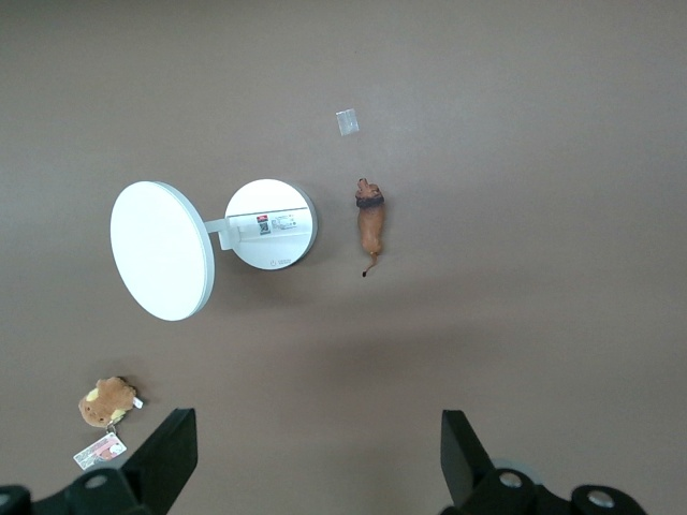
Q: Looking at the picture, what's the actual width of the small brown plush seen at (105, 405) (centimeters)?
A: I'd estimate 7.8 centimeters.
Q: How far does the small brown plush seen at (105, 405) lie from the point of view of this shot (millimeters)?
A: The depth is 608 millimeters.
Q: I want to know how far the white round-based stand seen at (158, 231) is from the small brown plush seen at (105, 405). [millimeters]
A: ~413 millimeters
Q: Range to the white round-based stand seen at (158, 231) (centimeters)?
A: Roughly 33.6 centimeters.
